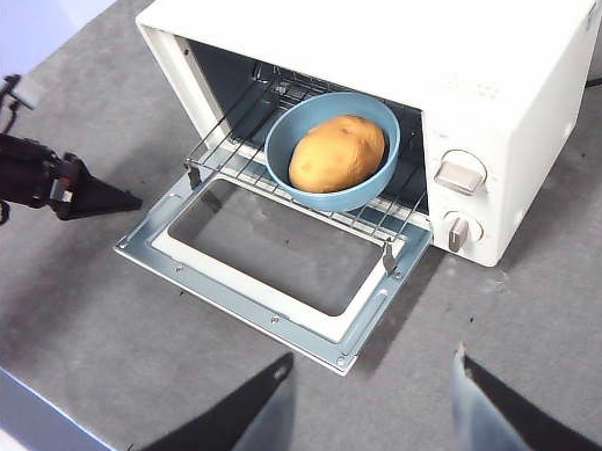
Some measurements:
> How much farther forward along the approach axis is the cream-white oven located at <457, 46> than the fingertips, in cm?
About 30.3 cm
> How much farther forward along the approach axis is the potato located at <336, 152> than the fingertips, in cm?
About 33.1 cm
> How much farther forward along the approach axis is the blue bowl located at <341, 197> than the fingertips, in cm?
About 30.9 cm
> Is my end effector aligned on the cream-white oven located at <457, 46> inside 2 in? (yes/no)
No
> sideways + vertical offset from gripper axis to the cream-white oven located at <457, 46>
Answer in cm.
Right: 6.2 cm, up: 8.2 cm
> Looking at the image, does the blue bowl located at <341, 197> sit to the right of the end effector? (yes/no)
No
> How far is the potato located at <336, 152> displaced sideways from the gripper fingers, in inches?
Left: 1.2 in
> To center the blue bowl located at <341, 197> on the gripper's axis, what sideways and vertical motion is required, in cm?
Left: 2.7 cm, down: 3.2 cm
